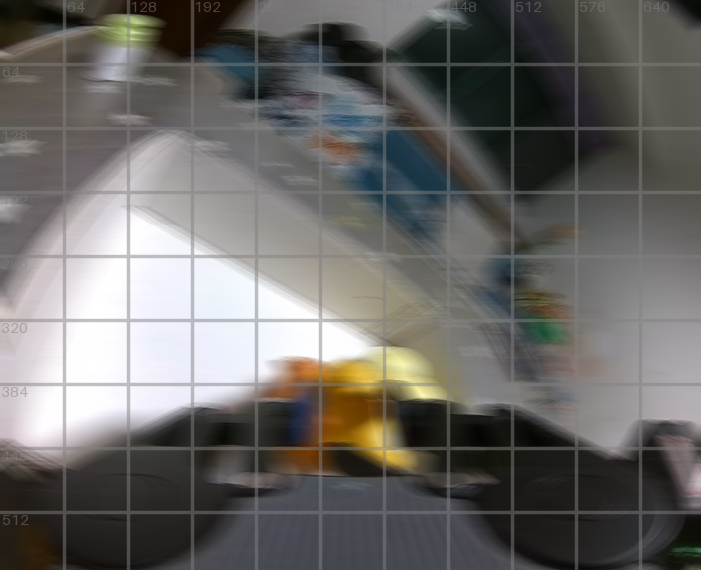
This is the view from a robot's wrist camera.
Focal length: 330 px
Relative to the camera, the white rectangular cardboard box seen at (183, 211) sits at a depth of 194 millimeters.
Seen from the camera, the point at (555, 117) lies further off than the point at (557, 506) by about 2076 millimeters.
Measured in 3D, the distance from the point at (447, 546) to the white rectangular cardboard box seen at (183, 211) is 226 millimeters.
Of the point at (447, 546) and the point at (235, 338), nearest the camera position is the point at (447, 546).
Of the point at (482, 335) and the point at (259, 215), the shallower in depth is the point at (259, 215).
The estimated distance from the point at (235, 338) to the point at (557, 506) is 198 millimeters.
